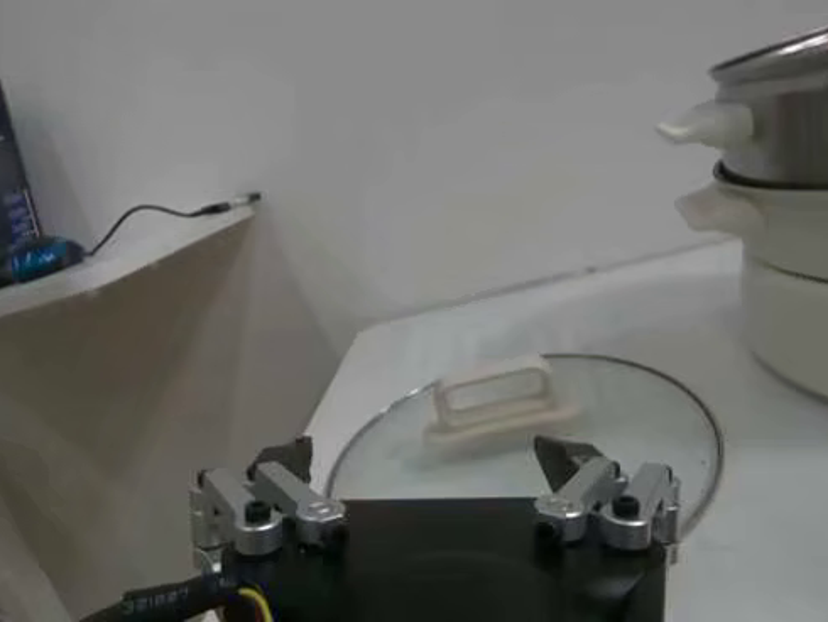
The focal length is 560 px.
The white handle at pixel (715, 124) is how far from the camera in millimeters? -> Its depth is about 344 millimeters.
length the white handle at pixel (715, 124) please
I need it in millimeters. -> Around 51 millimeters long.
